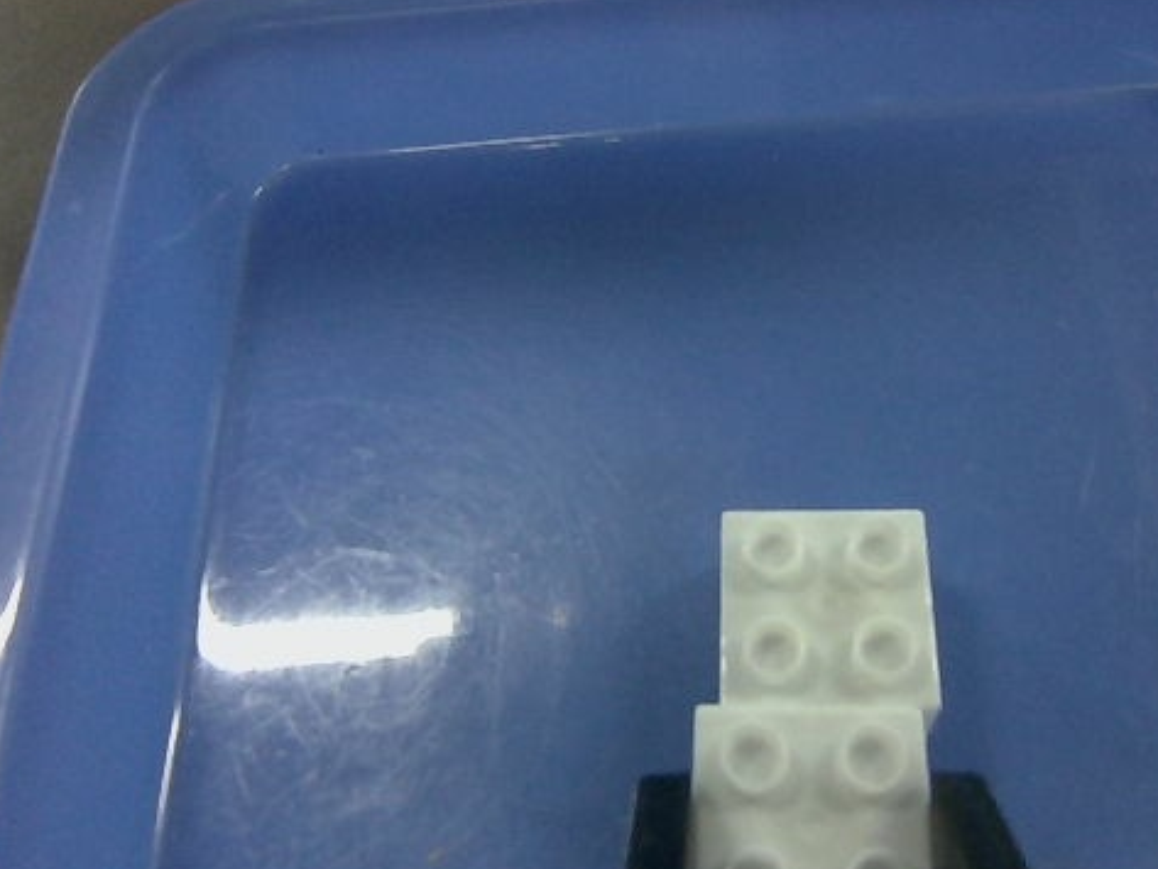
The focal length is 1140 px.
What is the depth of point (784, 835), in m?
0.15
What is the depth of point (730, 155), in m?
0.24
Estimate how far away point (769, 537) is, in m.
0.18
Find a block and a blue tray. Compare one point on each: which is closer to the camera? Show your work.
Block: pixel (828, 608), depth ≈ 17.2 cm
Blue tray: pixel (1068, 233), depth ≈ 23.2 cm
Depths: 17.2 < 23.2
Answer: block
